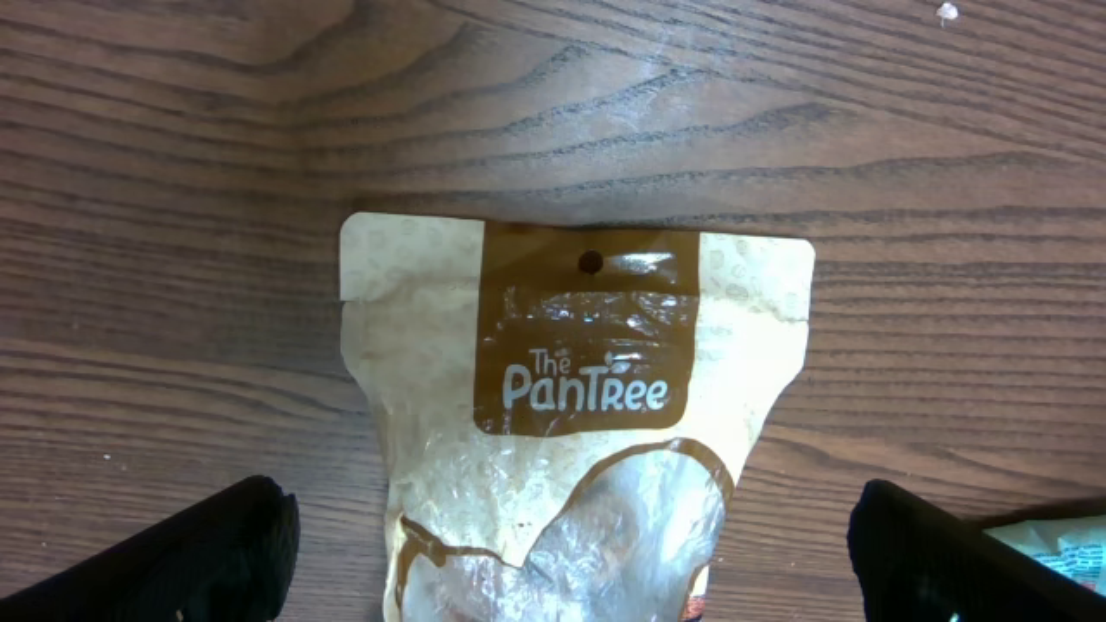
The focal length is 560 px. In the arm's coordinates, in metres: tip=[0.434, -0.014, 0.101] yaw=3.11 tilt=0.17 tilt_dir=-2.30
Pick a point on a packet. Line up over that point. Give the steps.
Packet: at (574, 360)
Spot straight below the gripper: (524, 338)
Gap right in the picture ≈ 0.015 m
Gap up in the picture ≈ -0.008 m
Picture right, in the arm's axes = (cos(yaw), sin(yaw)) = (cos(3.11), sin(3.11)) = (-1.000, 0.032)
Picture up, in the arm's axes = (-sin(yaw), cos(yaw)) = (-0.032, -1.000)
Move = gap right × picture right + gap up × picture up = 0.015 × (-1.000, 0.032) + (-0.008) × (-0.032, -1.000) = (-0.015, 0.008) m
Goal = tip + move = (0.434, -0.014) + (-0.015, 0.008) = (0.419, -0.006) m
Distance to move = √((-0.015)² + 0.008²) = 0.017 m
Lined up already (within 0.02 m)? 0.017 < 0.02, so yes
